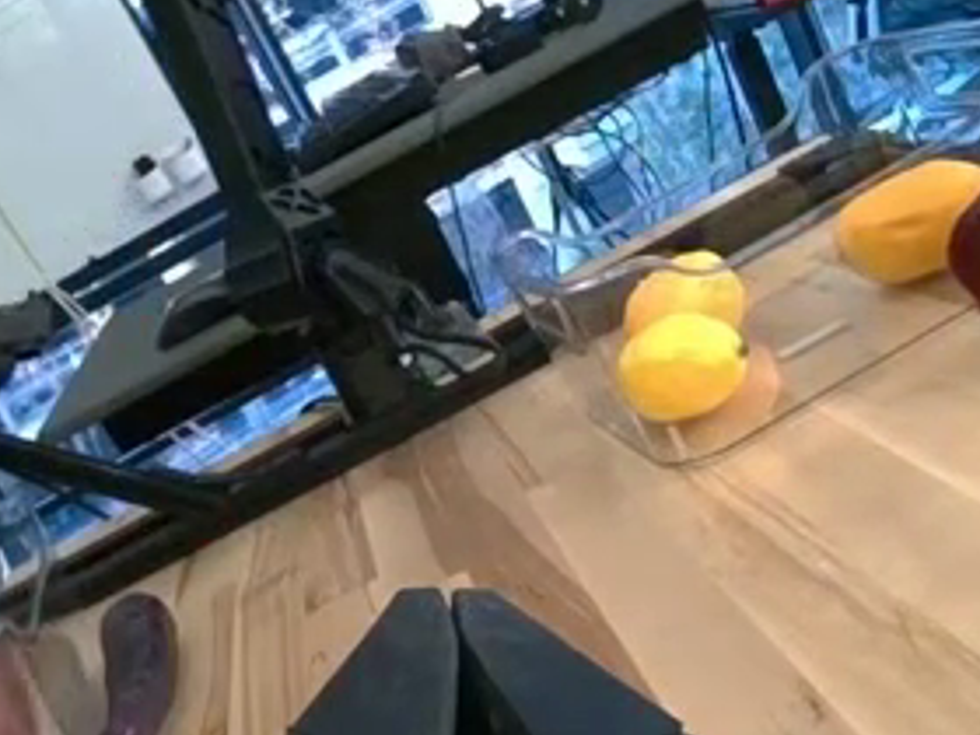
Q1. Sweeping a vertical line from the image's left edge toward its right, would it reach the yellow lemon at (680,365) before the purple eggplant?
A1. No

Q2. Panning which way, left or right, would be sensible if you want the yellow lemon centred in the shot?
A2. Right

Q3. To retreat from the purple eggplant, should a gripper at the image's centre head left or right in the picture?
A3. Right

